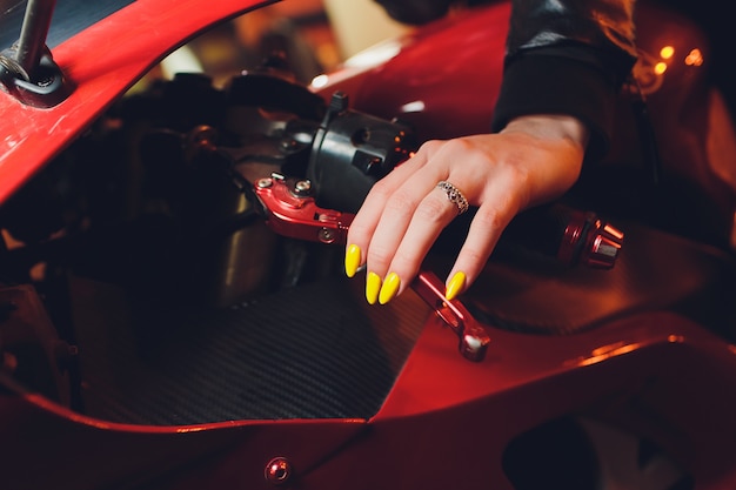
**What depth would a depth sensor at the camera report for the red brake lever near x=334, y=228?
(A) 57.0 cm
(B) 94.9 cm**
A

**Let me know the length of the red brake lever near x=334, y=228.
(A) 16.5 cm
(B) 28.6 cm**
A

